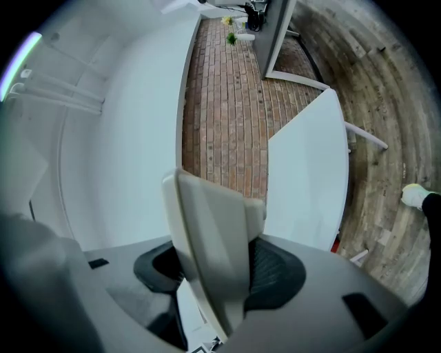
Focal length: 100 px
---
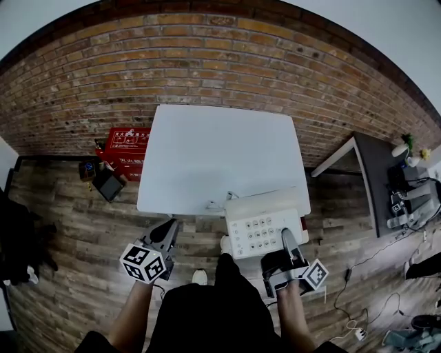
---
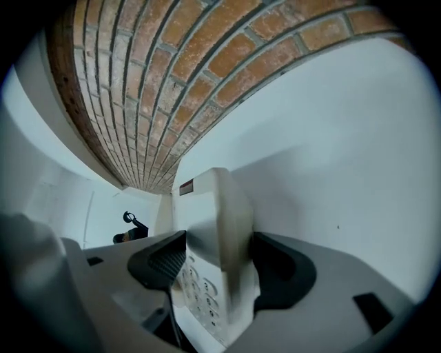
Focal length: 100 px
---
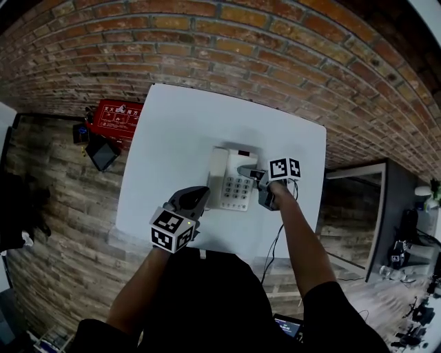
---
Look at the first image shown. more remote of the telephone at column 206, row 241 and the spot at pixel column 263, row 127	spot at pixel column 263, row 127
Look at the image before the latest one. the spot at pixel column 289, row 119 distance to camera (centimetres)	12
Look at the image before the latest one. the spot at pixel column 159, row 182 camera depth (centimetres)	108
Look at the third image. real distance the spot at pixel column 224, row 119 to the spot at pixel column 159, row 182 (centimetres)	108
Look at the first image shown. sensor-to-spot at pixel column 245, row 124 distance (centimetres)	74
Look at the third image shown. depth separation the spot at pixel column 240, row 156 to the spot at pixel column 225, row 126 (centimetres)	8
